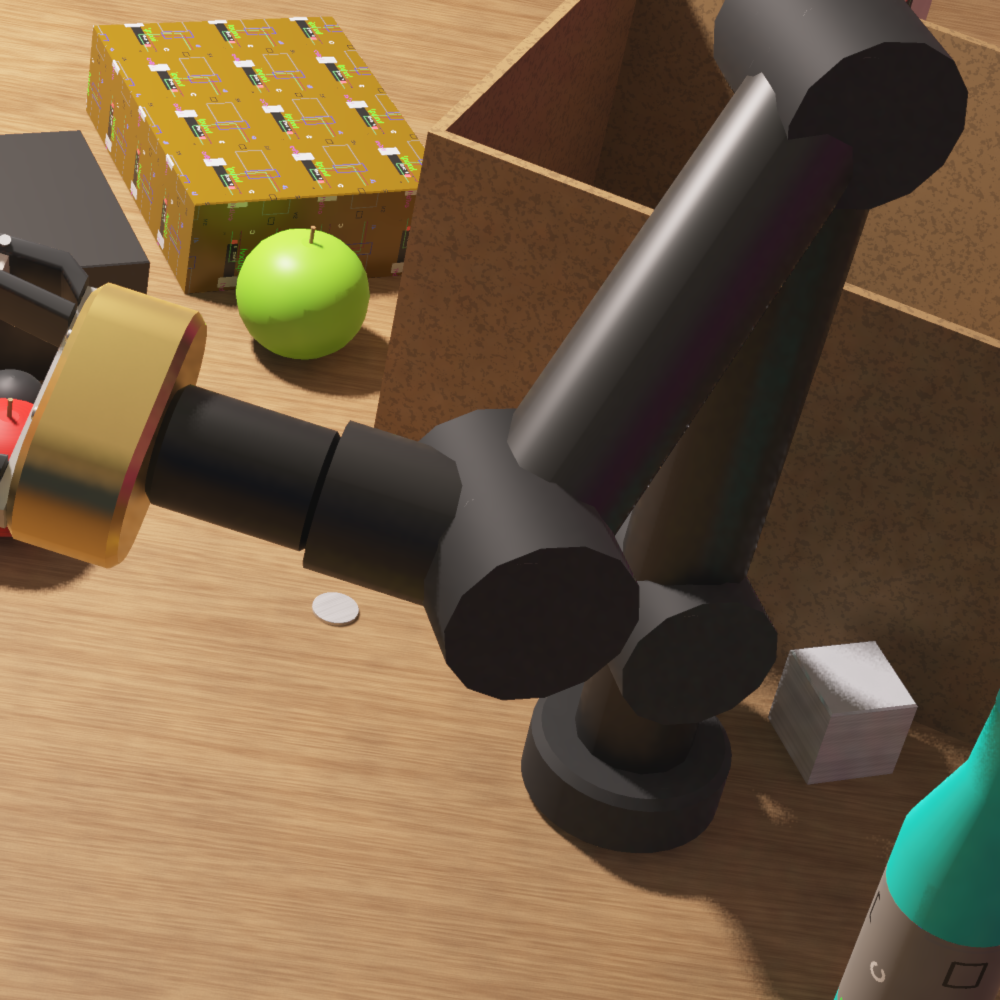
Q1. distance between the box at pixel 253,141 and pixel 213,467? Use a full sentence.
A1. The vector from the box at pixel 253,141 to pixel 213,467 has a length of 0.62 metres.

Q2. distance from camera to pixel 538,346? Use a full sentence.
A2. The camera's distance to pixel 538,346 comes out to 1.23 metres.

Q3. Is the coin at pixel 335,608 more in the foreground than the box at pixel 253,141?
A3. yes

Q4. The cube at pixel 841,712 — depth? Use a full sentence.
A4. The depth at the cube at pixel 841,712 is 1.18 metres.

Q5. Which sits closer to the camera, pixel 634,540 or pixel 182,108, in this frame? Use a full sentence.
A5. Of pixel 634,540 and pixel 182,108, the one in front from the camera's view is pixel 634,540.

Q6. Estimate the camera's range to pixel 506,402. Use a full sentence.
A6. The camera sees pixel 506,402 at a depth of 1.25 metres.

